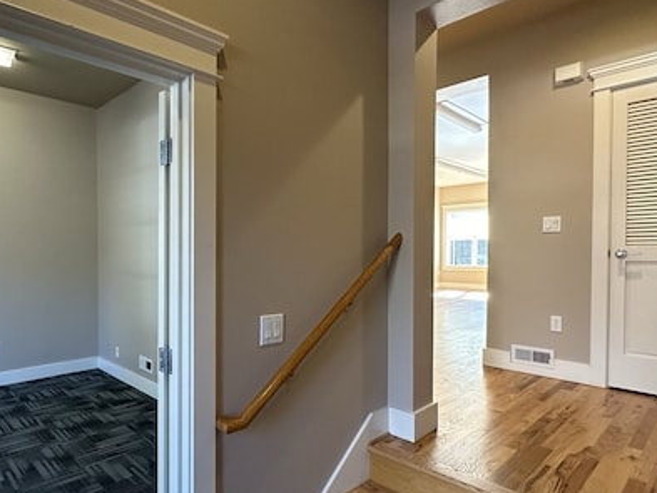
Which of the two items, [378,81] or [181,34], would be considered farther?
[378,81]

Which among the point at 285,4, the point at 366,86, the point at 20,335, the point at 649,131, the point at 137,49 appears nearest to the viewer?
the point at 137,49

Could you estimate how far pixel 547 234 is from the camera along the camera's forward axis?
139 inches

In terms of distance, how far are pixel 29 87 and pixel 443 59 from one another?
4.13 metres

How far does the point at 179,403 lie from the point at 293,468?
0.63 metres

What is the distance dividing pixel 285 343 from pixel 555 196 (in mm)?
2789

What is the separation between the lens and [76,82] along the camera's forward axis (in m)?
3.86

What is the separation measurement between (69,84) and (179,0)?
3.41 m

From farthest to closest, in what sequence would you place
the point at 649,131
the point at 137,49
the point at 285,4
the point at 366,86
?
the point at 649,131 > the point at 366,86 > the point at 285,4 > the point at 137,49

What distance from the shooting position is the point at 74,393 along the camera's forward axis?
3.73 metres

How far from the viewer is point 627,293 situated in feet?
10.5

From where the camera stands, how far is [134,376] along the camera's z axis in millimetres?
3984

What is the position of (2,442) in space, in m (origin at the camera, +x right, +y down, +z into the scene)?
(-2.40, 1.44, 2.71)

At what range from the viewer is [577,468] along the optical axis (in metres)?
1.95

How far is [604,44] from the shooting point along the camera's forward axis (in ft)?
10.9

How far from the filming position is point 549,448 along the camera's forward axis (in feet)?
7.05

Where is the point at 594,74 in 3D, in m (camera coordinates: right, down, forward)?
(1.89, -1.24, 3.32)

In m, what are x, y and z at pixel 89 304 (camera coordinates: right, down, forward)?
(-2.80, 0.69, 4.46)

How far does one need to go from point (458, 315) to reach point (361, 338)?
5390 millimetres

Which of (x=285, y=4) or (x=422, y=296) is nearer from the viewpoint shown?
(x=285, y=4)

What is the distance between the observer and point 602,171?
329cm

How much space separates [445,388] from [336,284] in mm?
1683

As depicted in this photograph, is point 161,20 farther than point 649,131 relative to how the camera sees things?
No
